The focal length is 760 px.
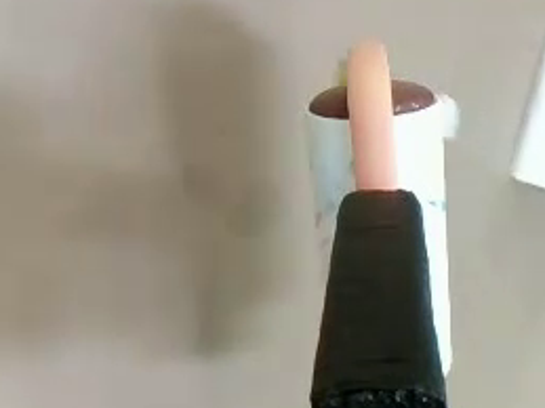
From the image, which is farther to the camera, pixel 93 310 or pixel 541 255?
pixel 541 255

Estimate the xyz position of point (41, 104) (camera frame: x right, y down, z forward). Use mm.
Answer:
(-71, -31, 225)

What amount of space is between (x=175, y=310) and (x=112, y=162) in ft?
0.215

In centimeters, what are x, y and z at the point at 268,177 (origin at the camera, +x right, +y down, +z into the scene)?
(-0.2, -1.0, 30.0)

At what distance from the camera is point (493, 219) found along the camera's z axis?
0.438m

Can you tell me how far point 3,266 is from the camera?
0.229m

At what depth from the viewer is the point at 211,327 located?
298 millimetres

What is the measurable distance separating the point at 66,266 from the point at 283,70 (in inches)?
4.34

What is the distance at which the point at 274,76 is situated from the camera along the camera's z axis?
0.289m

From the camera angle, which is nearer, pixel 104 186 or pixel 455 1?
pixel 104 186

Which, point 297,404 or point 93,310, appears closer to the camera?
point 93,310

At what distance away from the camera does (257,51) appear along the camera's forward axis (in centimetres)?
28.0

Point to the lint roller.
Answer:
(428, 198)

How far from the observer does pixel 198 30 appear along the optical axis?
0.850ft

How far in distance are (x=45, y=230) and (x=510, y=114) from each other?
11.18 inches

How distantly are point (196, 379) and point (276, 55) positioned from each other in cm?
13.1

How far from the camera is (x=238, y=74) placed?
0.906ft

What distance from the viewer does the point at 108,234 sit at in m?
0.255
